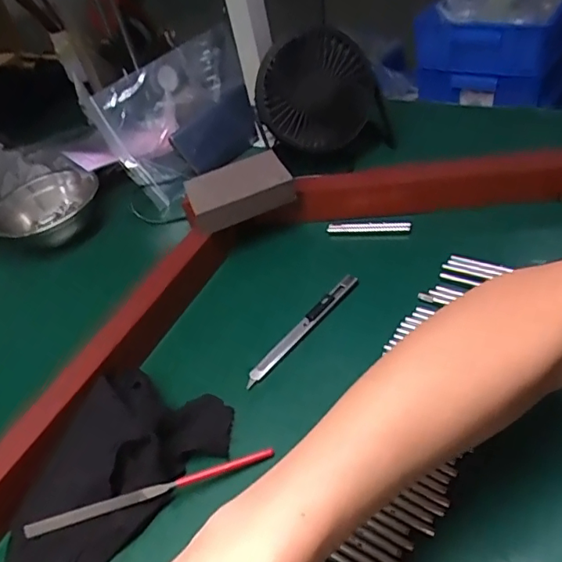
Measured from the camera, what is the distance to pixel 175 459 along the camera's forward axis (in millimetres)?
368

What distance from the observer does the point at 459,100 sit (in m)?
1.33

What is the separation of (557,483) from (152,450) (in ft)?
0.81

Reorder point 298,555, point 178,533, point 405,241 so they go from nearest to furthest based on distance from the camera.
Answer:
point 298,555, point 178,533, point 405,241

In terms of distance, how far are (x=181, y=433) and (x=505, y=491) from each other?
21.3 centimetres

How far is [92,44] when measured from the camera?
2.538 feet

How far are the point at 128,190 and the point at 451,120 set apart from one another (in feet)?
1.29

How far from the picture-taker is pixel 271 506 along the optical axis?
0.726ft

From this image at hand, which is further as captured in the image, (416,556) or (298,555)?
(416,556)

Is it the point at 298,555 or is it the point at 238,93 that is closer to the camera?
the point at 298,555

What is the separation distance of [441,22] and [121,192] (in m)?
0.97

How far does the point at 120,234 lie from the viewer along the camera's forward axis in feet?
1.99

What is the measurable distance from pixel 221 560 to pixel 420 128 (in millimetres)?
574

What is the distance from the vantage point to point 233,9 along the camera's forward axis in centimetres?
59.9

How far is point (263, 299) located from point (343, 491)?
11.36 inches

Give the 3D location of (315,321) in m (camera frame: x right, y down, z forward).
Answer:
(0.028, 0.033, 0.438)

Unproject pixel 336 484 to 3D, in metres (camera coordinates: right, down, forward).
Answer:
(0.023, 0.084, 0.221)

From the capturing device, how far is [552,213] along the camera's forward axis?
0.49m

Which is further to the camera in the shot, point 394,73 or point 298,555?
point 394,73

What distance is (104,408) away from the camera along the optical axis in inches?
15.08

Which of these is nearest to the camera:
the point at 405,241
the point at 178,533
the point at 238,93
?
the point at 178,533

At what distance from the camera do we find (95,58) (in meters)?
0.79

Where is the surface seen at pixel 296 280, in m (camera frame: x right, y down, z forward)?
(0.015, 0.000, 0.509)
